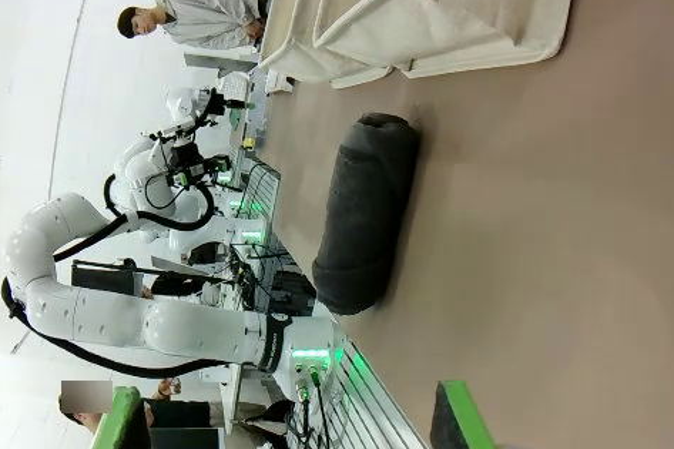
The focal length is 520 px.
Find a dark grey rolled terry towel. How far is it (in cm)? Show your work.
Pixel: (365, 211)
Edges: (342, 315), (387, 114)
Span in the image = sqrt((387 - 342)^2 + (315 - 114)^2) = 206 px
Actual span: about 21.4 cm
Depth = focal length * actual span / span in the image = 520 * 21.4 / 206 = 54.0 cm
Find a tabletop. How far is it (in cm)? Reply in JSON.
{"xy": [580, 271], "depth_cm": 27.7}
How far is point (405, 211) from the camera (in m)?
0.530
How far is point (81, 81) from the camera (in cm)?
379.6
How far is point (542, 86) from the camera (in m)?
0.328
